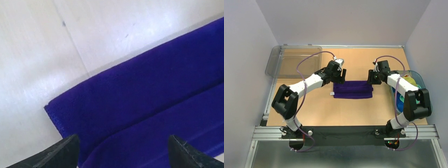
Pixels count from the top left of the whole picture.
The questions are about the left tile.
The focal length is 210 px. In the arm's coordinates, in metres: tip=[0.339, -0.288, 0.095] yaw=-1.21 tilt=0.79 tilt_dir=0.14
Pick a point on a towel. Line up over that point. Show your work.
Towel: at (183, 91)
Spot straight below the gripper: (112, 125)
Offset right in the picture ≈ 0.078 m
Offset up in the picture ≈ 0.031 m
Picture right, in the arm's axes = (cos(yaw), sin(yaw)) = (cos(-1.21), sin(-1.21)) = (0.353, -0.936)
Picture up, in the arm's axes = (-sin(yaw), cos(yaw)) = (0.936, 0.353)
Move = offset right × picture right + offset up × picture up = 0.078 × (0.353, -0.936) + 0.031 × (0.936, 0.353) = (0.057, -0.062) m
Goal = tip + move = (0.339, -0.288) + (0.057, -0.062) = (0.396, -0.350) m
Distance to move = √(0.057² + (-0.062)²) = 0.084 m
Lined up before the move (within 0.02 m)? 0.084 ≥ 0.02, so no
